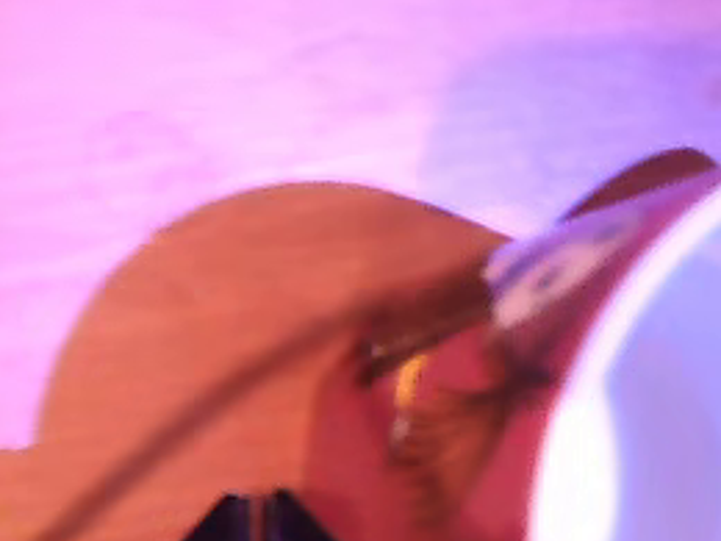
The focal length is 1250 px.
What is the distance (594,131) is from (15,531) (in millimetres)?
115

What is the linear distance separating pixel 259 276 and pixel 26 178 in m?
0.039

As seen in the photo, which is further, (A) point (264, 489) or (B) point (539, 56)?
(B) point (539, 56)

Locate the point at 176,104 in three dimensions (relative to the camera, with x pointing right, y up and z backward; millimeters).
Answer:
(-29, 26, -194)

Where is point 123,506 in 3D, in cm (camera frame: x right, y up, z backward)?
(-3.6, -3.6, -18.7)

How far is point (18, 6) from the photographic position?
0.617 ft

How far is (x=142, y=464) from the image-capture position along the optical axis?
0.189 metres

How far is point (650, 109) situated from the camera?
0.221 m

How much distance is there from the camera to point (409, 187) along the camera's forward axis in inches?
8.11

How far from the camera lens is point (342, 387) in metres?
0.194

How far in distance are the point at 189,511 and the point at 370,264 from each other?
4.9 cm

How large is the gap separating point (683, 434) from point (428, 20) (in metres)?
0.078

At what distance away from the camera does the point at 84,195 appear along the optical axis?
189 millimetres

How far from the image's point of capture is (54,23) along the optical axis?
0.190m

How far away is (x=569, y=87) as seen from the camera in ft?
0.711

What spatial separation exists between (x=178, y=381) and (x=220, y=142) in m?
0.038

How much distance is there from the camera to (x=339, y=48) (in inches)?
8.02

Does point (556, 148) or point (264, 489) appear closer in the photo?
point (264, 489)

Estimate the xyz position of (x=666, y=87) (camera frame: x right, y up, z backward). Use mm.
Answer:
(52, 31, -223)
